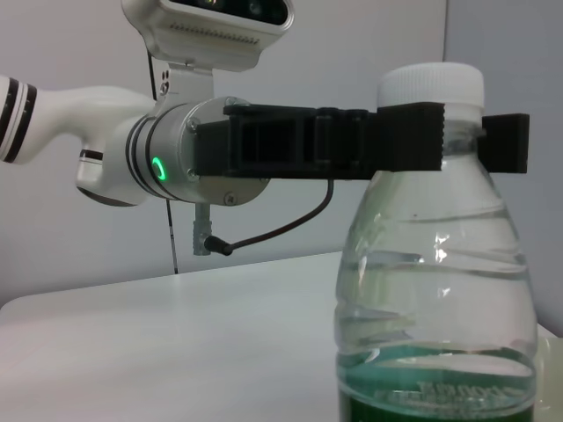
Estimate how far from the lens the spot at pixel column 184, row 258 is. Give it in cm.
Estimated at 75.5 cm.
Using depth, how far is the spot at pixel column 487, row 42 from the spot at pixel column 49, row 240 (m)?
Roughly 0.604 m in a straight line.
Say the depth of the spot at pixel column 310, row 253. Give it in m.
Roughly 0.802 m from the viewpoint.
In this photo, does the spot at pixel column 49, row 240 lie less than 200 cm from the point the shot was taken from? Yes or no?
yes
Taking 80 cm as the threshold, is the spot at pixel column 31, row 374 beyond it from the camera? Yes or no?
no
